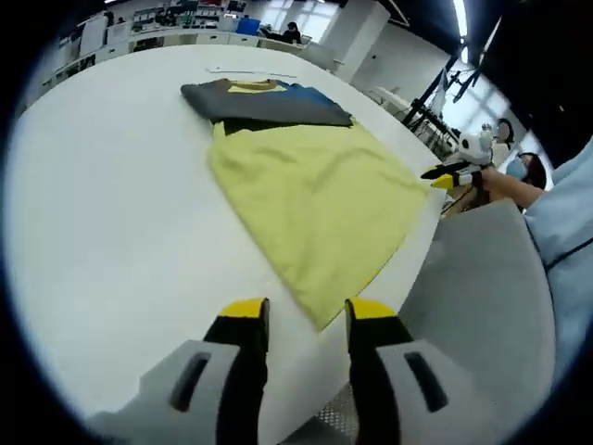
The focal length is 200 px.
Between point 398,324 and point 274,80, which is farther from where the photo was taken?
point 274,80

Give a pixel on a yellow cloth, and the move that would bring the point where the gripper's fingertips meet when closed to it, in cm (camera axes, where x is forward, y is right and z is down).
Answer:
(310, 191), offset (8.8, 0.9, -8.0)

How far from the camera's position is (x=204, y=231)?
0.481 ft

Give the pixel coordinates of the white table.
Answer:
[102,195]

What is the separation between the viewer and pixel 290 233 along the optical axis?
0.565 ft

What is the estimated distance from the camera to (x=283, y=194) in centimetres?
19.4

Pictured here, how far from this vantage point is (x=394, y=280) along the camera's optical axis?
194mm

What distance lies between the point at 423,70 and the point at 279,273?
5.076m

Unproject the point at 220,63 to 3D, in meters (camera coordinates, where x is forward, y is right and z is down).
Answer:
(0.385, -0.239, -0.440)

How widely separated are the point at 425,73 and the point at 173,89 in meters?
4.952

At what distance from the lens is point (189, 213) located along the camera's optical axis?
0.486 feet

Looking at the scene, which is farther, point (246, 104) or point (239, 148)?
point (246, 104)

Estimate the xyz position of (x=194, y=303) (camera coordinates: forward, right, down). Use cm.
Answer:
(11.4, -8.0, 6.1)

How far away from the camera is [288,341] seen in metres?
0.124

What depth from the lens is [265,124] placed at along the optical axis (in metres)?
0.250

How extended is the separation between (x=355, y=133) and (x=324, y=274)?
30.1cm

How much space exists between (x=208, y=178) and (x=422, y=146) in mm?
771

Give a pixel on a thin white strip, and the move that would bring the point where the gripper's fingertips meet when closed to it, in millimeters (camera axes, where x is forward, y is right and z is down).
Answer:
(250, 71), offset (274, -143, -442)

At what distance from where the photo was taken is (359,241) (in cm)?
20.2
